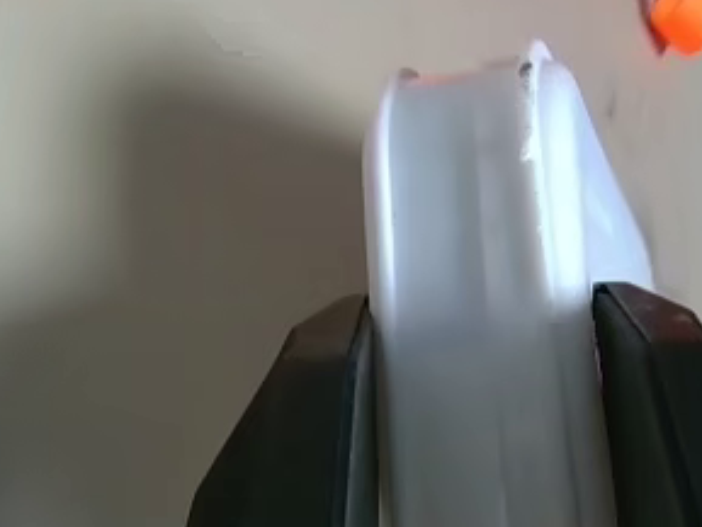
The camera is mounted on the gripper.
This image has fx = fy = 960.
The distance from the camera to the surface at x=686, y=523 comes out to 7 cm.
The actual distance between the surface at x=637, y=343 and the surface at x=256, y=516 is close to 4 cm.
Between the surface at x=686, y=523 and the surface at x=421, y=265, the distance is 4 cm.
